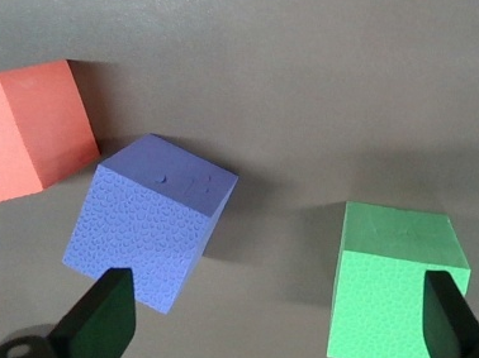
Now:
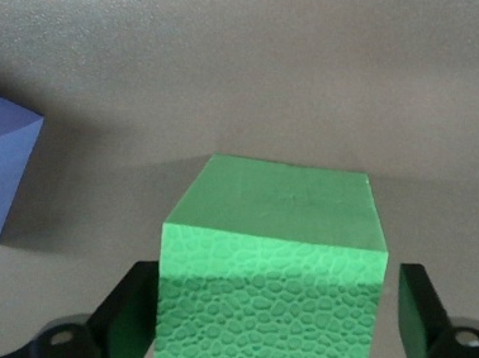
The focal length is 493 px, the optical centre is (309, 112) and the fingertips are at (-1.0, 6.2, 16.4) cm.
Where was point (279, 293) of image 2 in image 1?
[407, 291]
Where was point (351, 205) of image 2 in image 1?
[442, 238]
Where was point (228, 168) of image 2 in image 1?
[361, 212]
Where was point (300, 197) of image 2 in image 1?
[411, 233]
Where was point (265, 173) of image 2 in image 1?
[384, 216]
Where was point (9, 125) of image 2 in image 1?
[227, 184]
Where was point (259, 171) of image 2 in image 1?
[380, 214]
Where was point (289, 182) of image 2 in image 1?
[401, 222]
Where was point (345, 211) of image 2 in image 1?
[440, 242]
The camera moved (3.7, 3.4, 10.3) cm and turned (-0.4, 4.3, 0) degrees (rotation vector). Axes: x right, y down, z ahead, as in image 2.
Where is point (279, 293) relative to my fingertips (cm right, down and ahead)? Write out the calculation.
In image 1: (407, 291)
Lens distortion: small
Without the rotation = (407, 291) rotated by (0.4, -4.3, 0) degrees = (369, 285)
Shift in x = 369 − 279 = 90 px
Pixels from centre = 369 − 309 = 60 px
Depth = (focal length × move right − pixels from centre × move ahead) ÷ shift = (493 × 3.7 − 60 × 10.3) ÷ 90 = (1824.1 − 618) ÷ 90 = 1206.1 ÷ 90 = 13.4 cm
Right of the camera = (x − centre x) × depth ÷ focal length = (279 − 309) × 13.4 ÷ 493 = -0.8 cm
Down from the camera = (y − centre y) × depth ÷ focal length = (293 − 112) × 13.4 ÷ 493 = 4.9 cm
Offset = (right, down, depth) − fingertips = (-0.8, 4.9, 13.4) − (-1.0, 6.2, 16.4) = (0.2, -1.3, -3.0) cm
Would the fingertips close on that exact spot? maybe
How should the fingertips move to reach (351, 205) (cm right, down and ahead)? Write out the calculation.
In image 1: (442, 238)
Lens distortion: small
Without the rotation = (442, 238) rotated by (0.4, -4.3, 0) degrees = (403, 232)
Shift in x = 403 − 351 = 52 px
Pixels from centre = 403 − 309 = 94 px
Depth = (focal length × move right − pixels from centre × move ahead) ÷ shift = (493 × 3.7 − 94 × 10.3) ÷ 52 = (1824.1 − 968.2) ÷ 52 = 855.9 ÷ 52 = 16.5 cm
Right of the camera = (x − centre x) × depth ÷ focal length = (351 − 309) × 16.5 ÷ 493 = 1.4 cm
Down from the camera = (y − centre y) × depth ÷ focal length = (205 − 112) × 16.5 ÷ 493 = 3.1 cm
Offset = (right, down, depth) − fingertips = (1.4, 3.1, 16.5) − (-1.0, 6.2, 16.4) = (2.4, -3.1, 0.1) cm
Would the fingertips close on that exact spot? no
